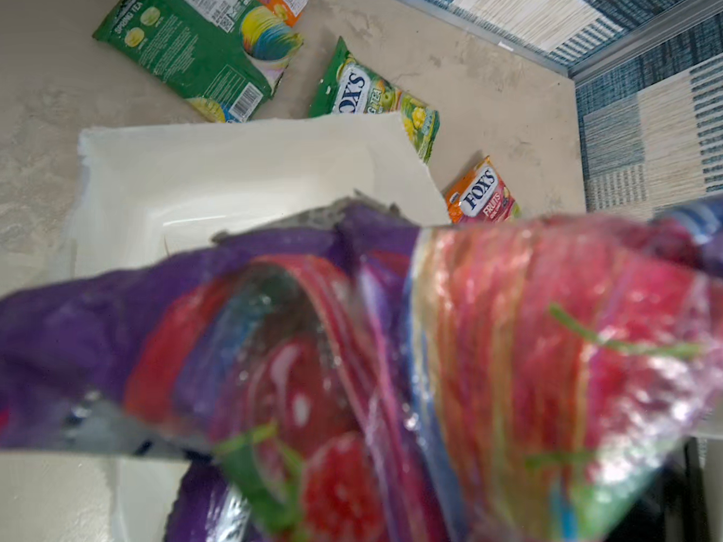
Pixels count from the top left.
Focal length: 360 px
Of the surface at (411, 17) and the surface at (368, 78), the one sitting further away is the surface at (411, 17).
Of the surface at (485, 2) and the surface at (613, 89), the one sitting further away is the surface at (613, 89).
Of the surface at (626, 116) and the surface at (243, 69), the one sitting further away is the surface at (626, 116).
